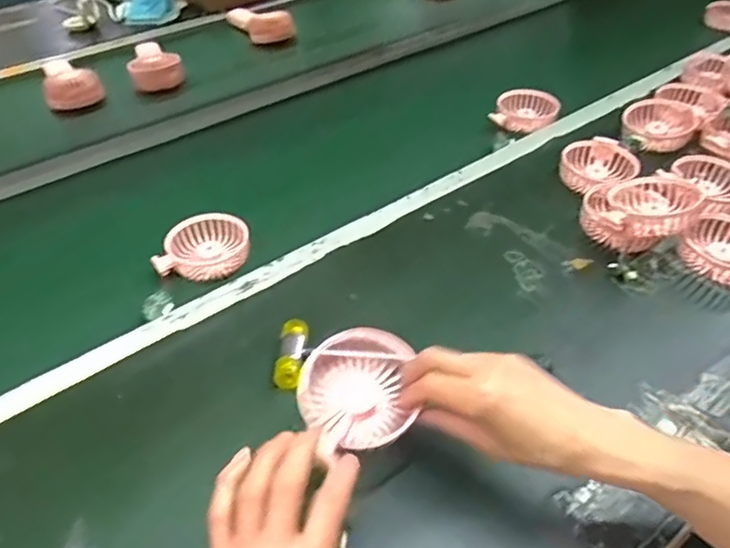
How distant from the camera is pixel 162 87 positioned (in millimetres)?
1013

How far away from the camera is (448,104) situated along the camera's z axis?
87.7cm

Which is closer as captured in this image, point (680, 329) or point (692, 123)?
point (680, 329)

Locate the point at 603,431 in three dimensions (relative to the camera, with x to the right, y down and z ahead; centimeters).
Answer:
(15.1, 10.0, 37.2)

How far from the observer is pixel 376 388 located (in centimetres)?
45.9

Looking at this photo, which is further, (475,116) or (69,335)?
(475,116)

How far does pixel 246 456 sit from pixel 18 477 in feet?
0.69

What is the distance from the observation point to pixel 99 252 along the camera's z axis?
0.78 meters

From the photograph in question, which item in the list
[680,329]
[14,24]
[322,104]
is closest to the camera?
[680,329]

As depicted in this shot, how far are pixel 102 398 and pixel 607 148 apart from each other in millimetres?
644

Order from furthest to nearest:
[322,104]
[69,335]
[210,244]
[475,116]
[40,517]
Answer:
1. [322,104]
2. [475,116]
3. [69,335]
4. [210,244]
5. [40,517]

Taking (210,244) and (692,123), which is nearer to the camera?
(210,244)

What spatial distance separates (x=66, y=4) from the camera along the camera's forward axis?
127.0 cm

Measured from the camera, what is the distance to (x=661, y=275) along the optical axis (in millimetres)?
622

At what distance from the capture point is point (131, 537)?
41.9 cm

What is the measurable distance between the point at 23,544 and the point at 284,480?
215 mm

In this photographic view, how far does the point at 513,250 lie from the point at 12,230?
0.63 metres

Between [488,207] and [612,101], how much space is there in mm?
427

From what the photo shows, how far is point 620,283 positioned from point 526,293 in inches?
3.98

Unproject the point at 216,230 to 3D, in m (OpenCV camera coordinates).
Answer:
(-0.171, -0.051, 0.671)

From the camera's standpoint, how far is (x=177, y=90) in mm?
1023

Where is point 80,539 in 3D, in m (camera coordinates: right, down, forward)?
(-0.201, 0.187, 0.410)

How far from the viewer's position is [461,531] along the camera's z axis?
425mm
